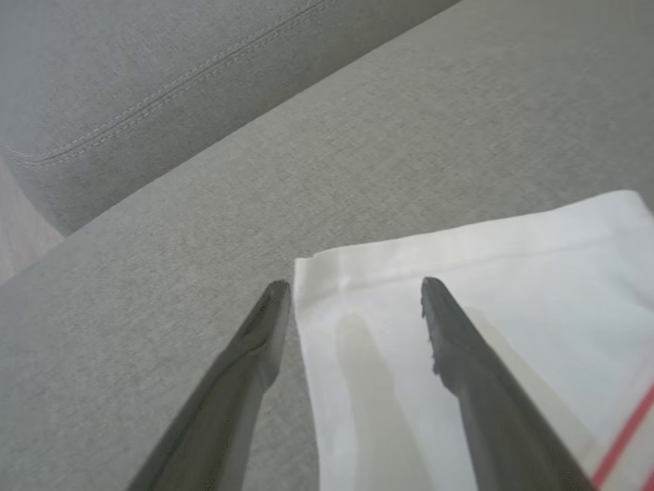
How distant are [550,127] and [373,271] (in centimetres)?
10.7

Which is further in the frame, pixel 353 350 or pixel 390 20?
pixel 390 20

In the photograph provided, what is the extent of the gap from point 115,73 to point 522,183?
304 millimetres

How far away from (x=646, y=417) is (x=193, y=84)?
334 millimetres

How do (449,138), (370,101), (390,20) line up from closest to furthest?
1. (449,138)
2. (370,101)
3. (390,20)

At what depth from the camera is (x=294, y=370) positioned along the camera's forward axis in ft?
0.41

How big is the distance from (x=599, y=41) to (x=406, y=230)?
0.504ft

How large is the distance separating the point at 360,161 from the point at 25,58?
12.73 inches

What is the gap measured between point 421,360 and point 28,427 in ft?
0.55

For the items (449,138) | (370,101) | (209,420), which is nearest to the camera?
(209,420)

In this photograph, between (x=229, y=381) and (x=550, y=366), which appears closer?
(x=229, y=381)

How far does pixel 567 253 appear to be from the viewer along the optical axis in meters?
0.12

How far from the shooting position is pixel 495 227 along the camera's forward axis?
0.427 feet

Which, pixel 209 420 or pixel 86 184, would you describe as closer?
pixel 209 420

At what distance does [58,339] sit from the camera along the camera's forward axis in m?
0.16

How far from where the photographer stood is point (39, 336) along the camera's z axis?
0.538ft

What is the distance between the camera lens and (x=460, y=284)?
12.4 cm

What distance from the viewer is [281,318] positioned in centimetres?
9.3

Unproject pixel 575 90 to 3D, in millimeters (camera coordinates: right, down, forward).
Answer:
(121, -76, 153)

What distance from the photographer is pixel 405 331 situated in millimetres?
122

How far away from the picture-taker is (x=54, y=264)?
189 millimetres

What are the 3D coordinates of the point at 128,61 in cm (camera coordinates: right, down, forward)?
(-15.6, -14.5, 27.5)

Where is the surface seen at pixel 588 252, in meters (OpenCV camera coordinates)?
(0.099, 0.003, 0.117)
